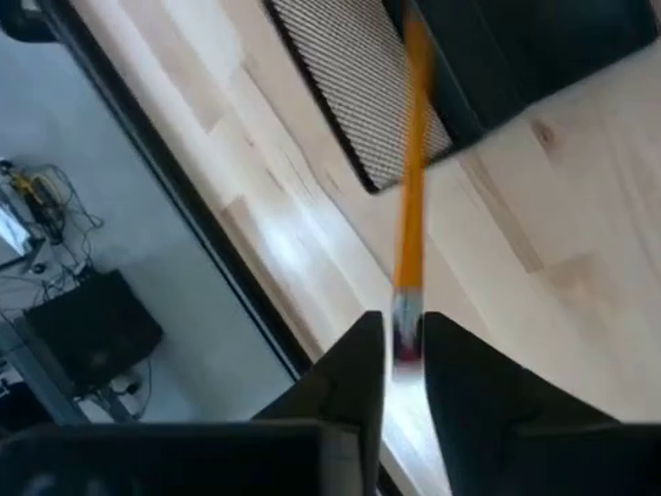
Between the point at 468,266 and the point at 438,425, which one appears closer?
the point at 438,425

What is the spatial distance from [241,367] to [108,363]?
64.1cm

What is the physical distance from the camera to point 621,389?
253 mm

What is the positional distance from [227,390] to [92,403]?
1033mm

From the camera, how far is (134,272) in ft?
7.215

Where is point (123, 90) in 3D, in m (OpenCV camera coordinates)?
(-0.183, -0.140, 0.410)

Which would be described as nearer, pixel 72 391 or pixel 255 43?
pixel 255 43

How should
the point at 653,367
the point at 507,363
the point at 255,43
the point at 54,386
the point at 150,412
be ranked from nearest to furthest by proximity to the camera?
1. the point at 507,363
2. the point at 653,367
3. the point at 255,43
4. the point at 54,386
5. the point at 150,412

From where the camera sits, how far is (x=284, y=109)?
0.316 metres

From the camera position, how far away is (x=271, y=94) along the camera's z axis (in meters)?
0.318

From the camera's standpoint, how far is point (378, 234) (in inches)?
12.34

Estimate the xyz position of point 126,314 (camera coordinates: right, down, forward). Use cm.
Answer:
(-100.0, 32.9, 225.7)

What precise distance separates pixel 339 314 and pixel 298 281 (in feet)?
0.151

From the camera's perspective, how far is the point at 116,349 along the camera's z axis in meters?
2.173

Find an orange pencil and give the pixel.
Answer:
(411, 194)

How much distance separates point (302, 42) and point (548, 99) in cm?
12.6

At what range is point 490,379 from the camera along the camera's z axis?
69 millimetres

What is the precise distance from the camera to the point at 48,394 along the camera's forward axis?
215.0 cm
